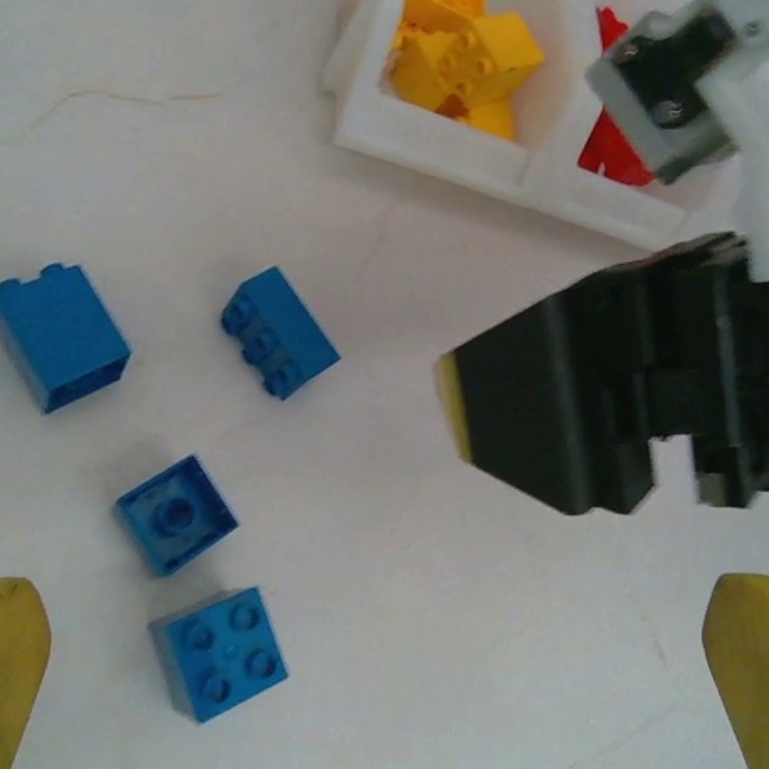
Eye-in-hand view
The arm sets a ruler down so it separates the yellow brick at (494, 54) from the lego at (219, 652). Which side of the ruler is the lego at (219, 652) on in the image, right or left? Answer: Left.
Measuring how far the yellow brick at (494, 54) is from the lego at (219, 652), with the tape's end hooked on the yellow brick at (494, 54), which way does the tape run across the photo: right or left? Answer: Left.
Which would a lidar pulse from the camera bounce back from sooner: the yellow brick at (494, 54) or the lego at (219, 652)? Answer: The lego.
